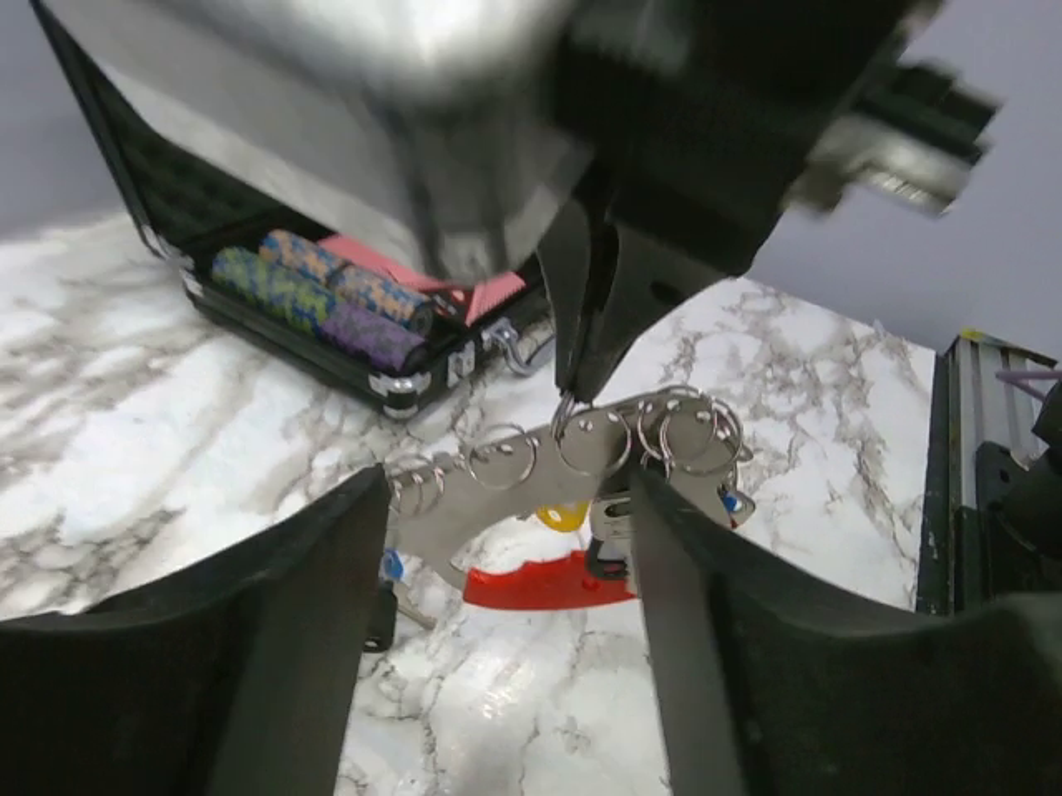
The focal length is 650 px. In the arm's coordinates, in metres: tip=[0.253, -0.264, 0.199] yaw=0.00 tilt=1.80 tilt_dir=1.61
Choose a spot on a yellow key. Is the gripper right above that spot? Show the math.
Yellow key: pixel (566, 518)
Where the gripper would land: (507, 487)
Error right in the image ~ 0.029 m
Error up in the image ~ 0.055 m (measured in the arm's xy plane; from this camera angle, the point appears below the landing spot)
Image right, in the arm's axes = (cos(yaw), sin(yaw)) = (cos(0.00), sin(0.00)) = (1.000, 0.000)
Image up, in the arm's axes = (-sin(yaw), cos(yaw)) = (0.000, 1.000)
Move = error right * image right + error up * image up = 0.029 * (1.000, 0.000) + 0.055 * (0.000, 1.000) = (0.029, 0.055) m
Target = tip + move = (0.253, -0.264) + (0.029, 0.055) = (0.282, -0.209) m
Length of the move = sqrt(0.029**2 + 0.055**2) = 0.062 m
Lined up (within 0.02 m)? 0.062 >= 0.02, so no
